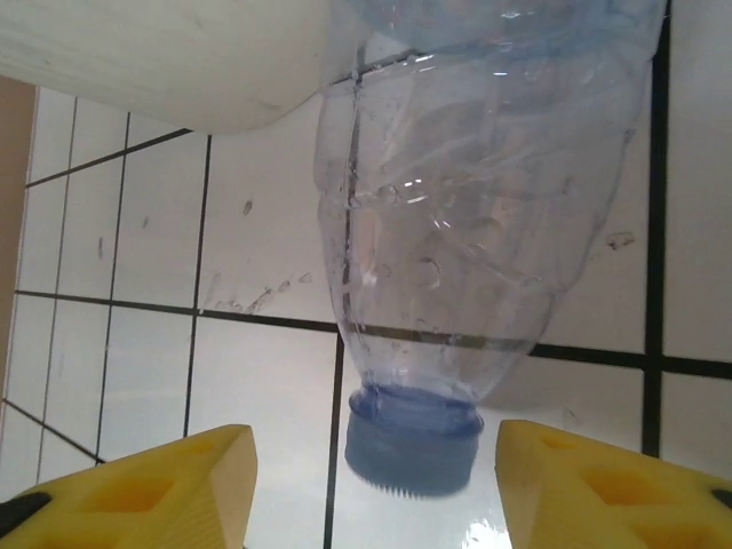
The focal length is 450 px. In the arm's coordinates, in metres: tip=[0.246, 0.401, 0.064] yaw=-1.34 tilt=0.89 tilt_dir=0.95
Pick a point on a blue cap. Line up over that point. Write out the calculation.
Blue cap: pixel (413, 437)
Going straight down, the gripper lands at: (386, 443)
Error right in the picture ≈ 0.005 m
Error up in the picture ≈ 0.001 m
Picture right, in the arm's axes = (cos(yaw), sin(yaw)) = (cos(-1.34), sin(-1.34)) = (0.229, -0.973)
Picture up, in the arm's axes = (-sin(yaw), cos(yaw)) = (0.973, 0.229)
Move = error right × picture right + error up × picture up = 0.005 × (0.229, -0.973) + 0.001 × (0.973, 0.229) = (0.002, -0.005) m
New position = tip + move = (0.246, 0.401) + (0.002, -0.005) = (0.248, 0.396) m
Length of the move = √(0.002² + (-0.005)²) = 0.005 m
Lined up already (within 0.02 m)? 0.005 < 0.02, so yes
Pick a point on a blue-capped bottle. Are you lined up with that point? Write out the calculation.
Blue-capped bottle: pixel (478, 119)
Going straight down, the gripper lands at: (386, 443)
Error right in the picture ≈ 0.009 m
Error up in the picture ≈ 0.084 m
Picture right, in the arm's axes = (cos(yaw), sin(yaw)) = (cos(-1.34), sin(-1.34)) = (0.229, -0.973)
Picture up, in the arm's axes = (-sin(yaw), cos(yaw)) = (0.973, 0.229)
Move = error right × picture right + error up × picture up = 0.009 × (0.229, -0.973) + 0.084 × (0.973, 0.229) = (0.084, 0.010) m
New position = tip + move = (0.246, 0.401) + (0.084, 0.010) = (0.330, 0.411) m
Length of the move = √(0.084² + 0.010²) = 0.085 m
Lined up (within 0.02 m)? 0.085 ≥ 0.02, so no
